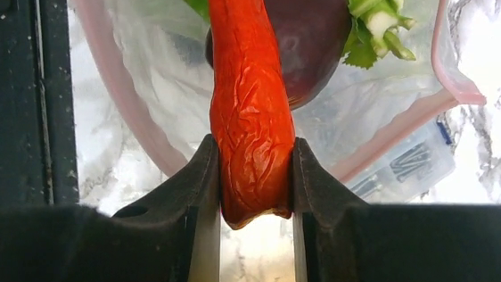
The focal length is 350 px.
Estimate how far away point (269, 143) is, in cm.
12.0
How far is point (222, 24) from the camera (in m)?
0.138
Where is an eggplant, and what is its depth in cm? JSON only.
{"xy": [307, 8], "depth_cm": 17.9}
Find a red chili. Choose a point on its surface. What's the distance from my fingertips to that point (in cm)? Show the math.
Where the fingertips would meet: at (262, 143), depth ~ 14.9 cm
Red chili: at (250, 113), depth ~ 12.3 cm
Ahead = object depth - fingertip depth = 12.3 - 14.9 = -2.6 cm
Right of the fingertips ~ -0.3 cm
Down from the fingertips ~ -1.4 cm
Total distance = sqrt(ahead**2 + right**2 + down**2) = sqrt((-2.6)**2 + (-0.3)**2 + (-1.4)**2) = 3.0 cm
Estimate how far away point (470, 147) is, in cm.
42.6
